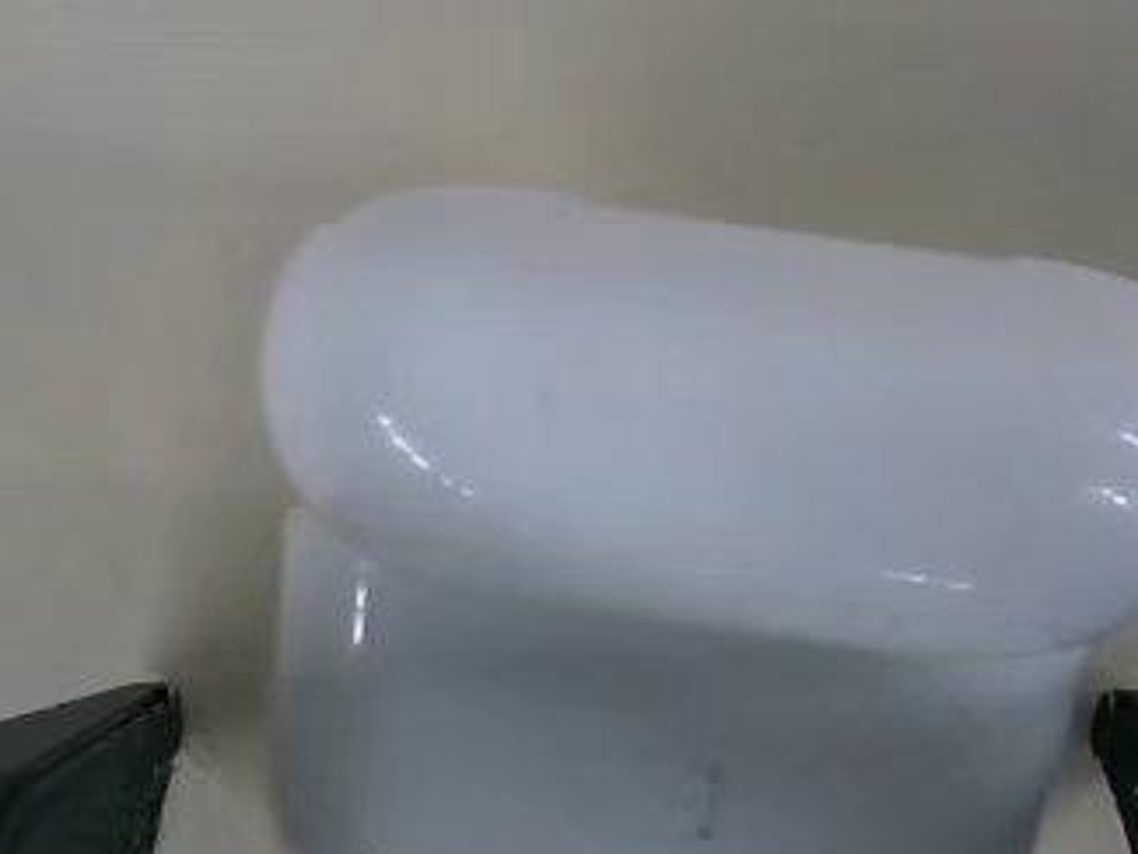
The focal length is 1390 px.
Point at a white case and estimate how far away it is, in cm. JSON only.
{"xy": [716, 600], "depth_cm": 7.3}
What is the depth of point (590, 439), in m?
0.068
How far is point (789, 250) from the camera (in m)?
0.073
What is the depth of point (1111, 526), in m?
0.070
